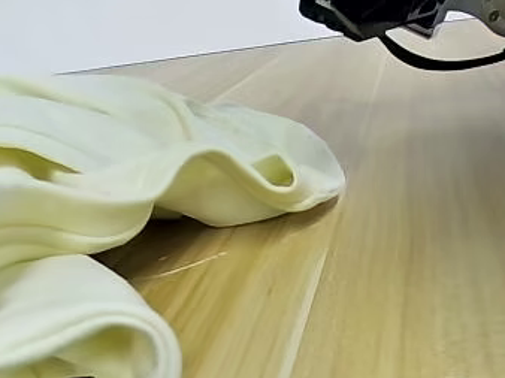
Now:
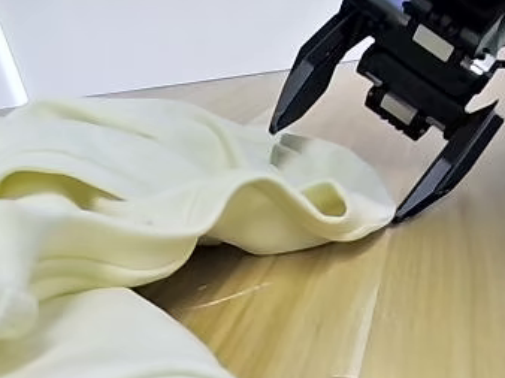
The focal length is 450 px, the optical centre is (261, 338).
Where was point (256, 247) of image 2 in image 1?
[213, 218]
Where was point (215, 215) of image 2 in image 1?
[166, 184]
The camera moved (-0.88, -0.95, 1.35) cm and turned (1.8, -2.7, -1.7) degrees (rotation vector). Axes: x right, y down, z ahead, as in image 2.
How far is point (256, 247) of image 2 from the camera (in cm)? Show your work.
In image 1: (213, 218)
Lens distortion: small
Without the rotation = (213, 218) rotated by (-1.8, 2.7, 1.7) degrees = (238, 232)
Parallax in x = 238 - 256 = -18 px
Pixels from centre = 238 - 261 = -23 px
Depth = (focal length * move right - pixels from centre * move ahead) / parallax = (450 * (-0.88) - (-23) * 1.35) / (-18) = (-396 - (-31.05)) / (-18) = -364.95 / (-18) = 20.3 cm
